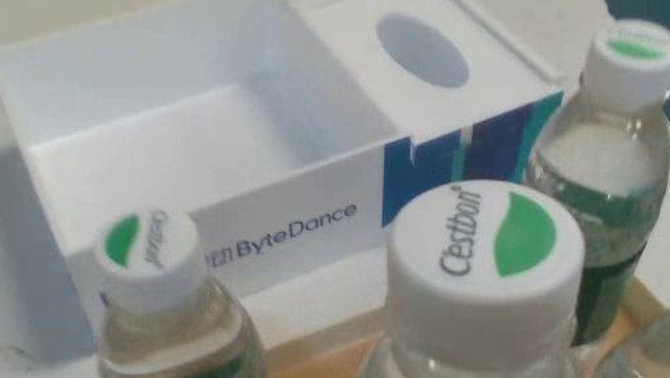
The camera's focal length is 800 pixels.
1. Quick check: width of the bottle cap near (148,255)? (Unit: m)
I'd estimate 0.03 m.
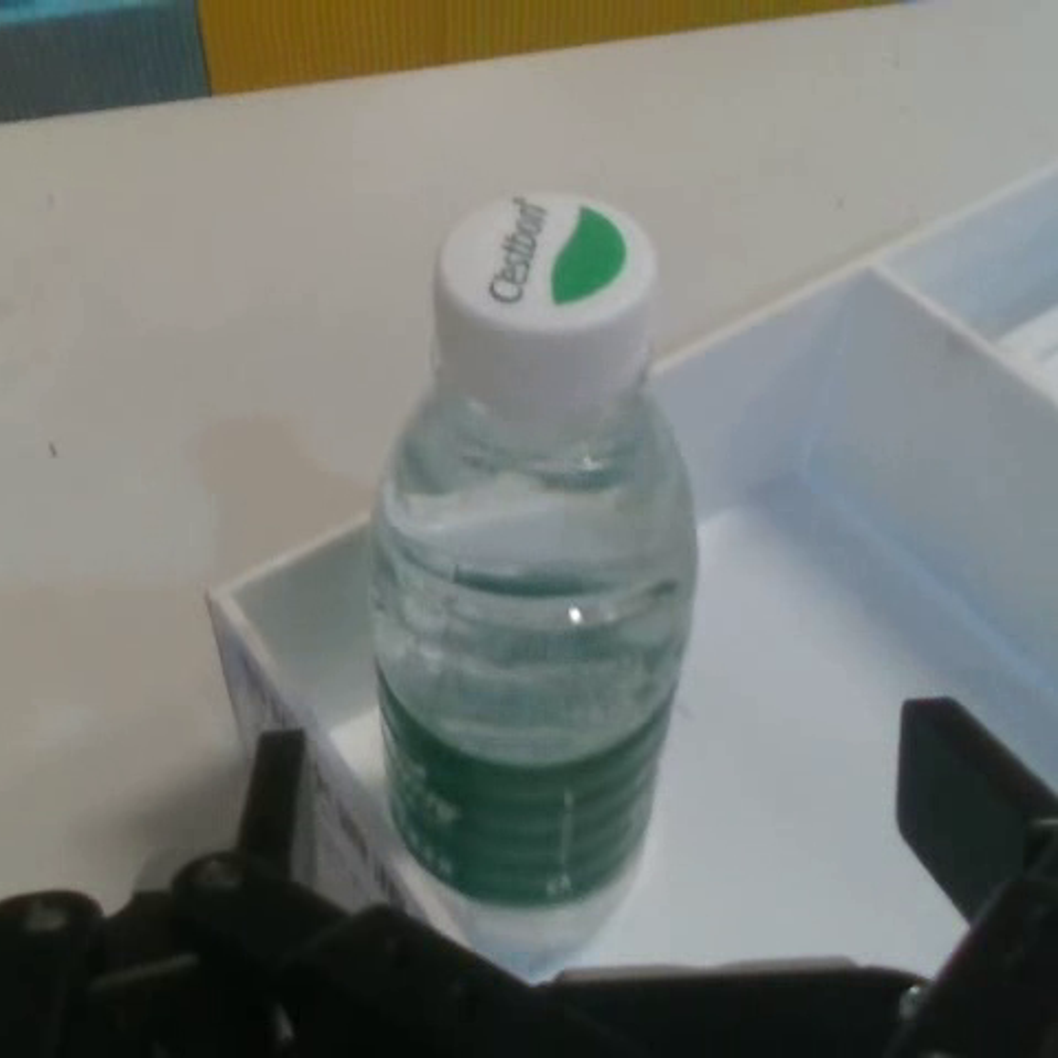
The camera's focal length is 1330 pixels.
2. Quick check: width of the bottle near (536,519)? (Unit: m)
I'd estimate 0.06 m.
